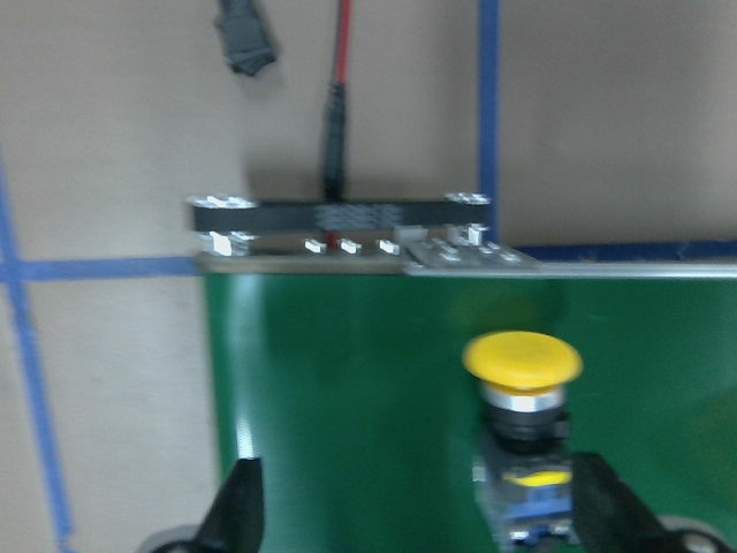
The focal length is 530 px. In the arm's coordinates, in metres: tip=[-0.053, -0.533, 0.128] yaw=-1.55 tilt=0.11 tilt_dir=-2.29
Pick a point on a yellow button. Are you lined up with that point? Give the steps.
Yellow button: pixel (525, 362)
Spot straight below the gripper: (390, 390)
Gap right in the image ≈ 0.050 m
Gap up in the image ≈ 0.015 m
Image right, in the arm's axes = (cos(yaw), sin(yaw)) = (cos(-1.55), sin(-1.55)) = (0.021, -1.000)
Image up, in the arm's axes = (-sin(yaw), cos(yaw)) = (1.000, 0.021)
Move = gap right * image right + gap up * image up = 0.050 * (0.021, -1.000) + 0.015 * (1.000, 0.021) = (0.016, -0.050) m
Target = tip + move = (-0.053, -0.533) + (0.016, -0.050) = (-0.037, -0.583) m
Length of the move = sqrt(0.016^2 + (-0.050)^2) = 0.052 m
Lined up (within 0.02 m)? 0.052 >= 0.02, so no
